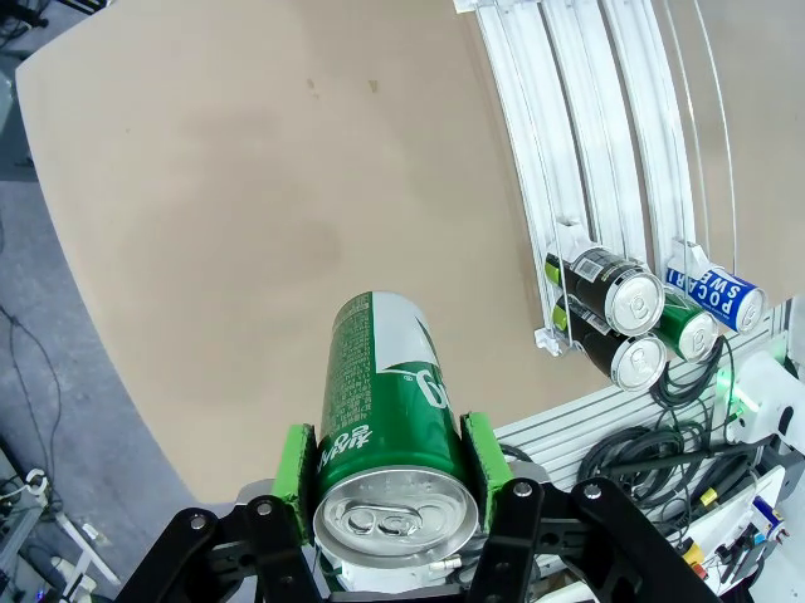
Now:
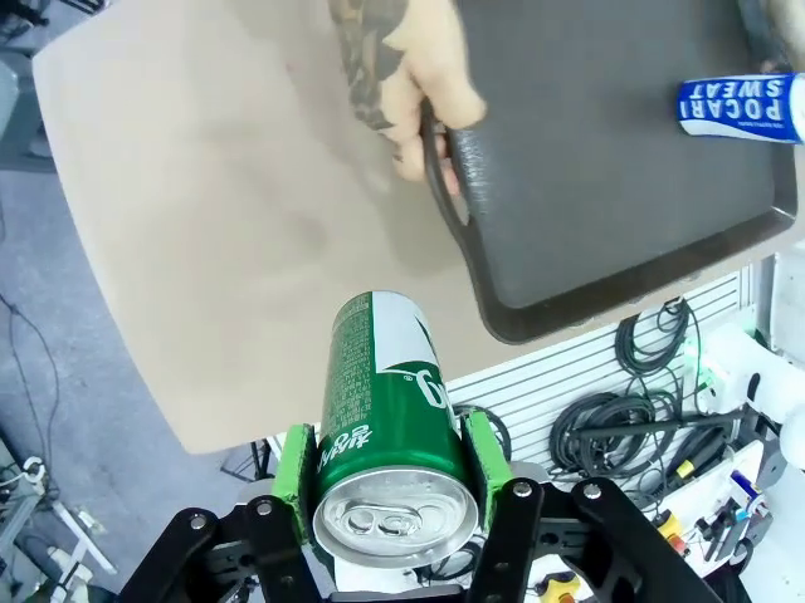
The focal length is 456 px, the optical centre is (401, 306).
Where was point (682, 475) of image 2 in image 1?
[705, 503]
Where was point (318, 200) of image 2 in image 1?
[345, 238]
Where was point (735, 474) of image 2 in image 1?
[757, 500]
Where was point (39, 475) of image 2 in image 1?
[42, 487]
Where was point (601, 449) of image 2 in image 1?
[629, 482]
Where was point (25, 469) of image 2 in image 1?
[28, 481]
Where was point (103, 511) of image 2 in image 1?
[107, 524]
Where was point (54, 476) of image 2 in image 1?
[57, 488]
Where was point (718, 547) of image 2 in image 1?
[735, 569]
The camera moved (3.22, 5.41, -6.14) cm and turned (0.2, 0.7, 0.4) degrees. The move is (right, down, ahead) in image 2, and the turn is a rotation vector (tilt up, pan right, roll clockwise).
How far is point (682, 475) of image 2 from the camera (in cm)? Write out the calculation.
In image 1: (705, 503)
Lens distortion: too large to triangulate
Depth: about 90.2 cm
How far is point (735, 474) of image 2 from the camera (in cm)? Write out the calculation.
In image 1: (757, 500)
Lens distortion: too large to triangulate
Depth: about 90.5 cm
